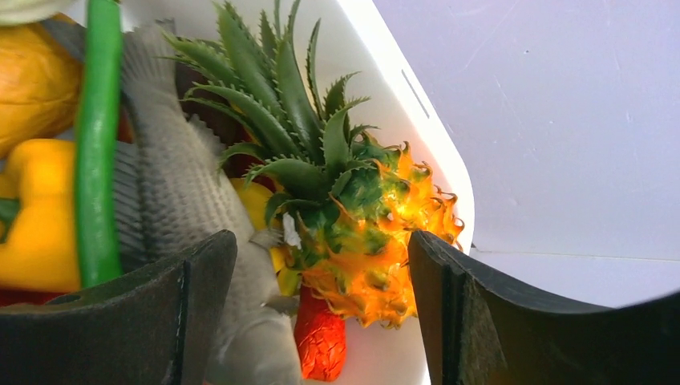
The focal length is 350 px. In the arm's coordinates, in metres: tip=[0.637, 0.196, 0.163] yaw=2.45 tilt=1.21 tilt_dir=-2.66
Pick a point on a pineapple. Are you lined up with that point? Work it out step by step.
Pineapple: at (360, 196)
Going straight down, the gripper lands at: (262, 239)
Offset right in the image ≈ 0.019 m
Offset up in the image ≈ 0.018 m
Image right, in the arm's axes = (cos(yaw), sin(yaw)) = (cos(2.45), sin(2.45)) = (-0.770, 0.638)
Image up, in the arm's axes = (-sin(yaw), cos(yaw)) = (-0.638, -0.770)
Move = offset right × image right + offset up × image up = 0.019 × (-0.770, 0.638) + 0.018 × (-0.638, -0.770) = (-0.026, -0.002) m
Goal = tip + move = (0.637, 0.196) + (-0.026, -0.002) = (0.611, 0.194) m
Length of the move = √((-0.026)² + (-0.002)²) = 0.026 m
Lined up (within 0.02 m)? 0.026 ≥ 0.02, so no
